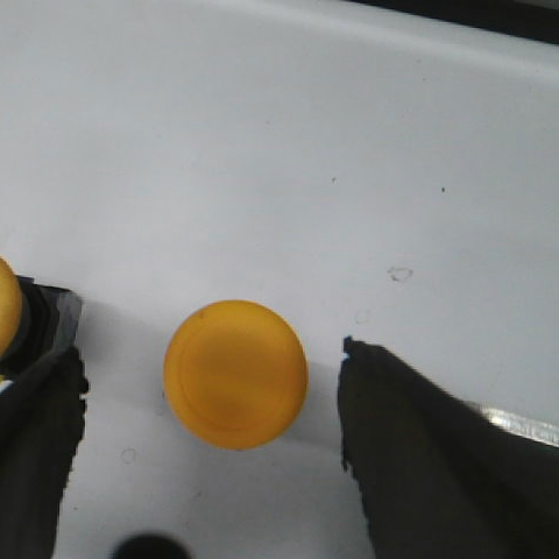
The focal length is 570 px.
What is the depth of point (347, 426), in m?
0.121
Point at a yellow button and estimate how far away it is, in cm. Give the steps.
Position in the image: (234, 373)
Edge pixels: (235, 301), (235, 450)
Span in pixels = 450 - 301 = 149 px
Actual span ~ 3.9 cm
Distance = focal length * actual span / span in pixels = 570 * 3.9 / 149 = 14.9 cm
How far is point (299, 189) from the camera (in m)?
0.242
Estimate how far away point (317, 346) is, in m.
0.224
